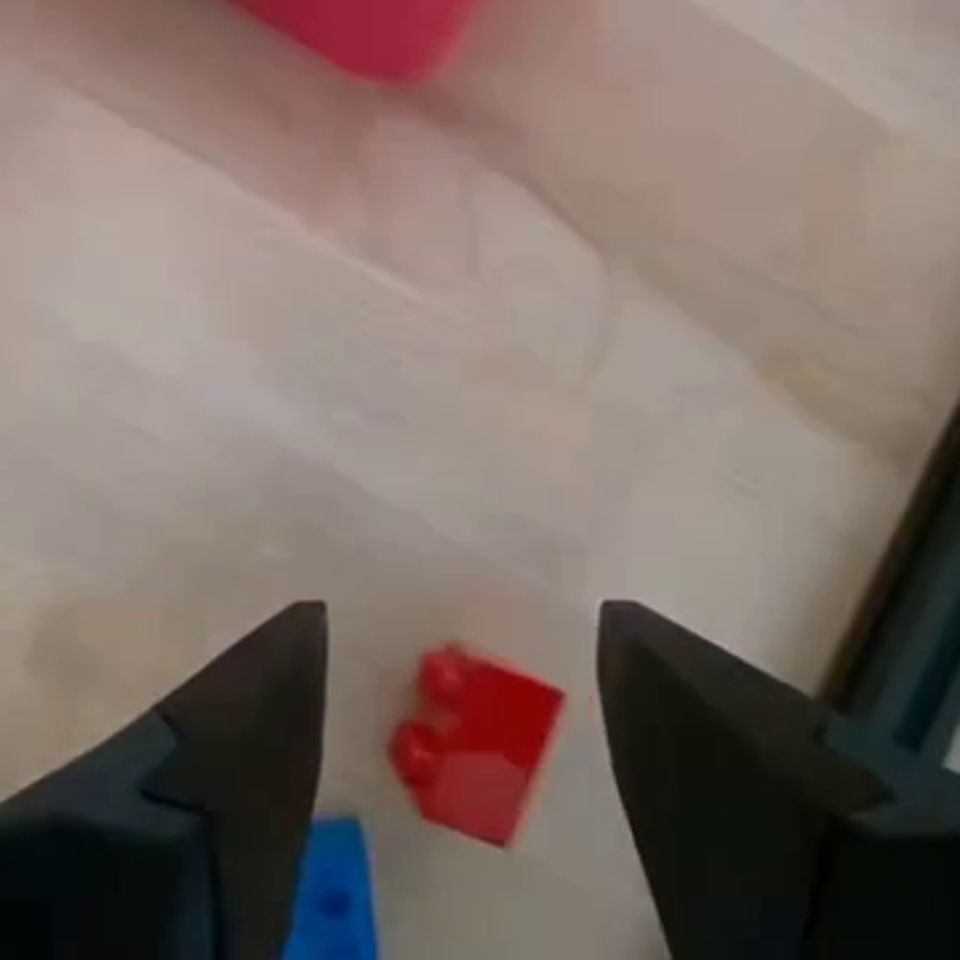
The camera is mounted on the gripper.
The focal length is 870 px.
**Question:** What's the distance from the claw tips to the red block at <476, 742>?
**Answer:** about 76 mm

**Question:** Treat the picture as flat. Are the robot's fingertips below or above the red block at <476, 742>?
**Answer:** above

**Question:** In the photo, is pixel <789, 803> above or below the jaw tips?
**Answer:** below

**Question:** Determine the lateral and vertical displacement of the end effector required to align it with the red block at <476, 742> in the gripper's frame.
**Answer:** 9 mm right; 55 mm down

